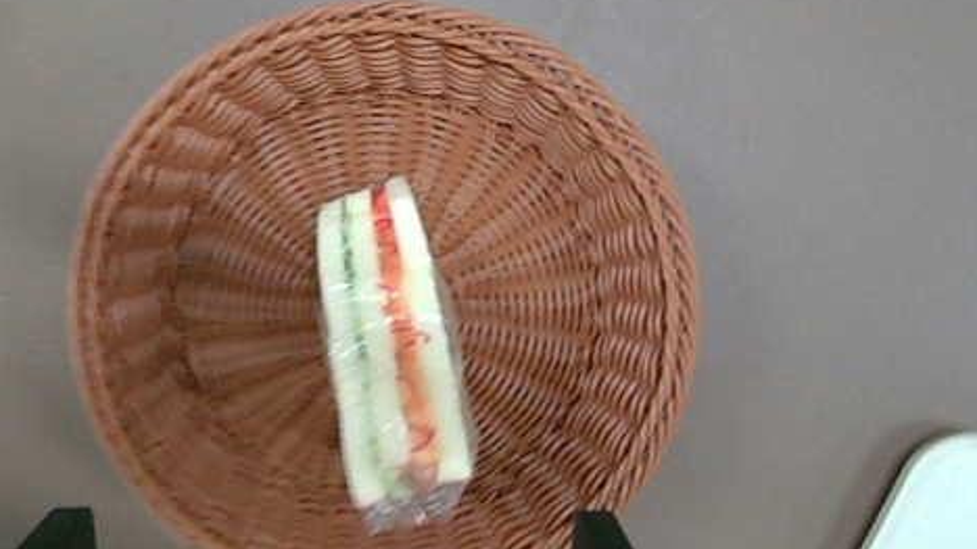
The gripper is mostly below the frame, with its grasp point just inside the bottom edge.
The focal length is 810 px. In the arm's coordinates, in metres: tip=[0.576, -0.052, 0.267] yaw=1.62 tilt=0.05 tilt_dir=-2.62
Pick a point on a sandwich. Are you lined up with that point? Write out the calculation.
Sandwich: at (389, 368)
Going straight down, the gripper lands at: (377, 337)
Gap right in the picture ≈ 0.005 m
Gap up in the picture ≈ -0.010 m
Picture right, in the arm's axes = (cos(yaw), sin(yaw)) = (cos(1.62), sin(1.62)) = (-0.049, 0.999)
Picture up, in the arm's axes = (-sin(yaw), cos(yaw)) = (-0.999, -0.049)
Move = gap right · picture right + gap up · picture up = 0.005 · (-0.049, 0.999) + (-0.010) · (-0.999, -0.049) = (0.010, 0.005) m
Goal = tip + move = (0.576, -0.052) + (0.010, 0.005) = (0.586, -0.047) m
Distance to move = √(0.010² + 0.005²) = 0.011 m
Lined up (within 0.02 m)? 0.011 < 0.02, so yes
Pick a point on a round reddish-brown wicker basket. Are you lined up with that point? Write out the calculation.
Round reddish-brown wicker basket: at (163, 209)
Going straight down, the gripper lands at: (377, 337)
Gap right in the picture ≈ -0.108 m
Gap up in the picture ≈ 0.050 m
Picture right, in the arm's axes = (cos(yaw), sin(yaw)) = (cos(1.62), sin(1.62)) = (-0.049, 0.999)
Picture up, in the arm's axes = (-sin(yaw), cos(yaw)) = (-0.999, -0.049)
Move = gap right · picture right + gap up · picture up = -0.108 · (-0.049, 0.999) + 0.050 · (-0.999, -0.049) = (-0.045, -0.110) m
Goal = tip + move = (0.576, -0.052) + (-0.045, -0.110) = (0.531, -0.162) m
Distance to move = √((-0.045)² + (-0.110)²) = 0.119 m
Lined up (within 0.02 m)? 0.119 ≥ 0.02, so no
